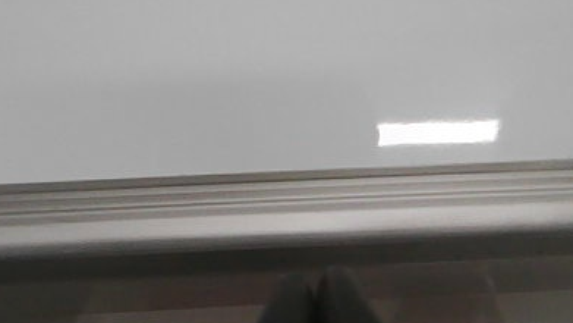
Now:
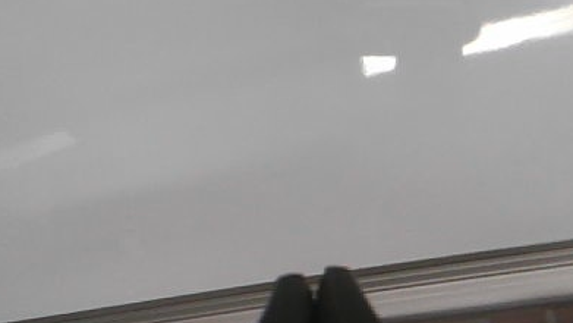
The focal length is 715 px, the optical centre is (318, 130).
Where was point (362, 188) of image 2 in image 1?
[203, 76]
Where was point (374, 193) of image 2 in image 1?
[216, 83]
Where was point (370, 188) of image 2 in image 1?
[212, 77]
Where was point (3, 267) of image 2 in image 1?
out of view
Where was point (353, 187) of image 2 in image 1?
[192, 73]
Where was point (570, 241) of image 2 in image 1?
[434, 168]
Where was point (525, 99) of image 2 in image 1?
out of view
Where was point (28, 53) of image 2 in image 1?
out of view
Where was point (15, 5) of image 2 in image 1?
out of view
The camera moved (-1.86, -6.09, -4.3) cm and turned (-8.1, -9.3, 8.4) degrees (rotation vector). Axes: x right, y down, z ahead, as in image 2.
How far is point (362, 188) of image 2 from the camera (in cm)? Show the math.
In image 1: (203, 76)
Lens distortion: small
Without the rotation = (203, 76) rotated by (8.1, 9.3, -8.4) degrees = (305, -17)
Parallax in y = -17 - 188 = -205 px
Pixels from centre = -17 - 130 = -147 px
Depth = (focal length * move down - pixels from centre * move ahead) / parallax = (715 * (-6.09) - (-147) * (-4.3)) / (-205) = (-4354.35 - 632.1) / (-205) = -4986.45 / (-205) = 24.3 cm
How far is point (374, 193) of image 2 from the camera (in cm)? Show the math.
In image 1: (216, 83)
Lens distortion: small
Without the rotation = (216, 83) rotated by (8.1, 9.3, -8.4) degrees = (318, -12)
Parallax in y = -12 - 193 = -205 px
Pixels from centre = -12 - 130 = -142 px
Depth = (focal length * move down - pixels from centre * move ahead) / parallax = (715 * (-6.09) - (-142) * (-4.3)) / (-205) = (-4354.35 - 610.6) / (-205) = -4964.95 / (-205) = 24.2 cm
